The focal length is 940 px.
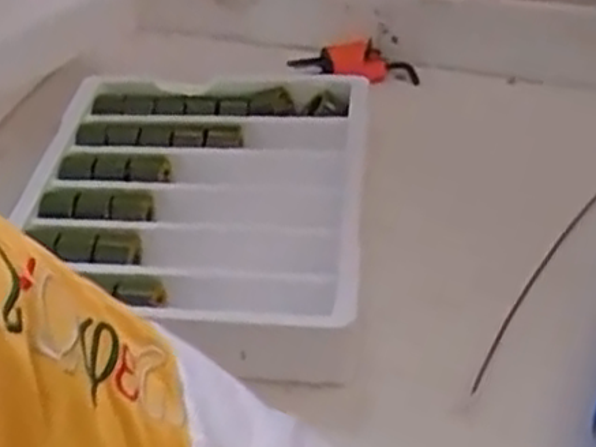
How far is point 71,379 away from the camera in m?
0.269

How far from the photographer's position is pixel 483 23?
913mm

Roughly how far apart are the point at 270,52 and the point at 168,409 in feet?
2.331

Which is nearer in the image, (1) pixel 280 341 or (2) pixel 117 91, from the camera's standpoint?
(1) pixel 280 341

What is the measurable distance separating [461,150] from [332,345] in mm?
385

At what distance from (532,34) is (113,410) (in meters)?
0.710

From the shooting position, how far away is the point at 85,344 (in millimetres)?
280

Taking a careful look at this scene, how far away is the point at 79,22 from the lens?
2.922 feet

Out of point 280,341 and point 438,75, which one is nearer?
point 280,341

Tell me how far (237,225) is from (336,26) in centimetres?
33.5

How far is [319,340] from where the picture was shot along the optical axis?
1.947 feet

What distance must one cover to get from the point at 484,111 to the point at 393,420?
16.14 inches

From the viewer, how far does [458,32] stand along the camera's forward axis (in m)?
0.925

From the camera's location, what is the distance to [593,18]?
0.855 metres

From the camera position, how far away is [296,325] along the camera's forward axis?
1.934 feet

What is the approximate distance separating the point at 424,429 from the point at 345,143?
9.84 inches

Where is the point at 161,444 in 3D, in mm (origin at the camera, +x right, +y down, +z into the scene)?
(-43, 70, 294)

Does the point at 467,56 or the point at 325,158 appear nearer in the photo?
the point at 325,158

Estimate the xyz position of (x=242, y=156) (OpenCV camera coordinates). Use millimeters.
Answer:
(-45, -54, 745)

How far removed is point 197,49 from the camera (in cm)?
101.0

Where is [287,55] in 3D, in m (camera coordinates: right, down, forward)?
(-0.011, -0.175, 0.971)

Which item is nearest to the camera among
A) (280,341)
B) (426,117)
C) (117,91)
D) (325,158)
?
(280,341)

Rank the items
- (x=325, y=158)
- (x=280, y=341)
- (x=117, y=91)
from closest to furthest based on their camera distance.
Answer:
(x=280, y=341) → (x=325, y=158) → (x=117, y=91)
